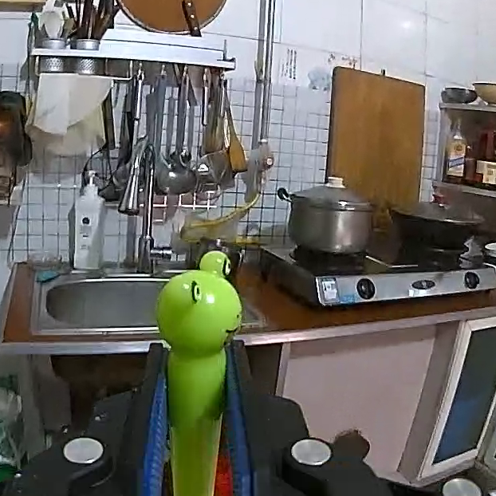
Prompt: Is the width of the lidded steel pot located at (331,216) under 330 mm?
Response: Yes

Prompt: which way does the steel sink located at (116,300) need to move to get to the lidded steel pot located at (331,216)? left or right?
Response: right

Prompt: Up or down: where is the steel sink located at (116,300) in the image relative to the lidded steel pot located at (331,216)?
Response: down

